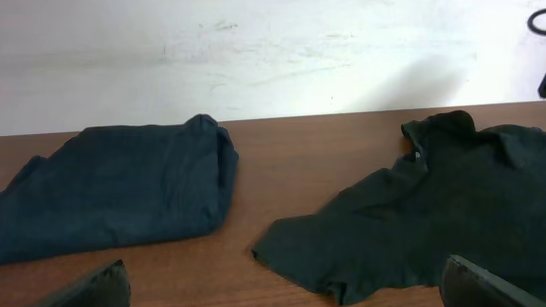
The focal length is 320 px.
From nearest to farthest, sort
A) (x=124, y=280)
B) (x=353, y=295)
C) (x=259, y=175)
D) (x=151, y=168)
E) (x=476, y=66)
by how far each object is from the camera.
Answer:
(x=124, y=280)
(x=353, y=295)
(x=151, y=168)
(x=259, y=175)
(x=476, y=66)

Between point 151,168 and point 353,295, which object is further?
point 151,168

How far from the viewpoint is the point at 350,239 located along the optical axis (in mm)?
326

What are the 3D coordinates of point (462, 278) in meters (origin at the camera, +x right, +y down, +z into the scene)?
(0.050, 0.033, 0.081)

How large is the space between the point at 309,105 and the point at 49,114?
479 mm

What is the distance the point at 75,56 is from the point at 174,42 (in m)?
0.168

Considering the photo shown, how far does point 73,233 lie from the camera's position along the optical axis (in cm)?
32.3

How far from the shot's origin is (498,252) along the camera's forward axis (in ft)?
0.982

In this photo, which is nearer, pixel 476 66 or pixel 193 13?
pixel 193 13

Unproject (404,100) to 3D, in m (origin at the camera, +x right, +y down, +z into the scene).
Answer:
(0.256, -0.103, 0.620)

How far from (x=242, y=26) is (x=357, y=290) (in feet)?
1.454

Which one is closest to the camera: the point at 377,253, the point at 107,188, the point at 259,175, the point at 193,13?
the point at 377,253

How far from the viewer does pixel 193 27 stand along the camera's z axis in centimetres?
54.0

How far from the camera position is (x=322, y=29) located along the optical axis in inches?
21.61

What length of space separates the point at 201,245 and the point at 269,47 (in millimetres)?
363

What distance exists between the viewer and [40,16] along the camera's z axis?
0.523 meters

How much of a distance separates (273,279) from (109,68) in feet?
1.540

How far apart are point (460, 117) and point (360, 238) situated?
30.7 centimetres

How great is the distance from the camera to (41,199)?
361 mm

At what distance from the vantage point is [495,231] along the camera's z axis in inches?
12.72

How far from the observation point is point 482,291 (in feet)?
0.238

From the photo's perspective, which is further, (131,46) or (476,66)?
(476,66)

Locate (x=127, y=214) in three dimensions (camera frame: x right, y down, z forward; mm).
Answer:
(-149, 62, 336)
